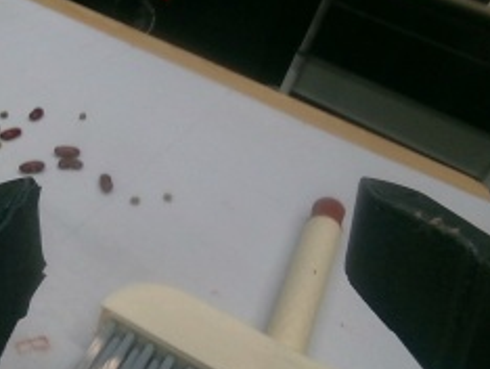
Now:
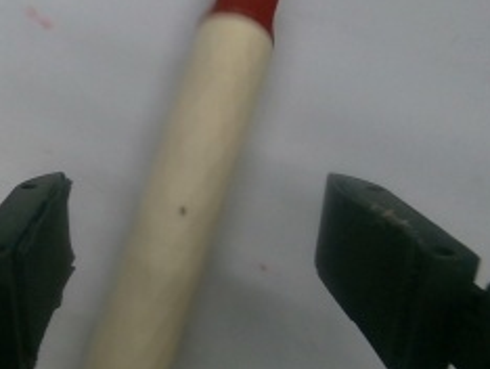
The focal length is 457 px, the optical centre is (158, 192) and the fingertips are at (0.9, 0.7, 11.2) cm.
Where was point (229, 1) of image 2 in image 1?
[321, 212]
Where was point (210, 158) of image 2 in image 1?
[320, 261]
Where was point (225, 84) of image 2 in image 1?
[324, 239]
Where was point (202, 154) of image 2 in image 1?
[316, 258]
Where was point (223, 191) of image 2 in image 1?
[327, 273]
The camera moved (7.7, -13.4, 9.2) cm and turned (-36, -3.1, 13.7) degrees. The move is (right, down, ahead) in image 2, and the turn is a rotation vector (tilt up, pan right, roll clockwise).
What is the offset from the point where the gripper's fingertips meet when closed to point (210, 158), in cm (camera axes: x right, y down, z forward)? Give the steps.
Same point in image 1: (320, 261)
Lens distortion: small
Without the rotation = (320, 261) rotated by (36, 3.1, -13.7) degrees = (350, -99)
Disparity in y = -99 - 158 = -257 px
Pixels from centre = -99 - 192 = -291 px
Depth = (focal length × move down - pixels from centre × move ahead) / disparity = (457 × (-13.4) - (-291) × 9.2) / (-257) = (-6123.8 - (-2677.2)) / (-257) = -3446.6 / (-257) = 13.4 cm
Right of the camera = (x - centre x) × depth / focal length = (210 - 158) × 13.4 / 457 = 1.5 cm
Down from the camera = (y - centre y) × depth / focal length = (158 - 192) × 13.4 / 457 = -1.0 cm
Offset = (right, down, depth) - fingertips = (1.5, -1.0, 13.4) - (0.9, 0.7, 11.2) = (0.6, -1.7, 2.2) cm
Between the fingers? no
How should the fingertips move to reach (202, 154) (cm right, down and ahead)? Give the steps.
Same point in image 1: (316, 258)
Lens distortion: small
Without the rotation = (316, 258) rotated by (36, 3.1, -13.7) degrees = (345, -102)
Disparity in y = -102 - 154 = -256 px
Pixels from centre = -102 - 192 = -294 px
Depth = (focal length × move down - pixels from centre × move ahead) / disparity = (457 × (-13.4) - (-294) × 9.2) / (-256) = (-6123.8 - (-2704.8)) / (-256) = -3419 / (-256) = 13.4 cm
Right of the camera = (x - centre x) × depth / focal length = (202 - 158) × 13.4 / 457 = 1.3 cm
Down from the camera = (y - centre y) × depth / focal length = (154 - 192) × 13.4 / 457 = -1.1 cm
Offset = (right, down, depth) - fingertips = (1.3, -1.1, 13.4) - (0.9, 0.7, 11.2) = (0.4, -1.8, 2.2) cm
Between the fingers? no
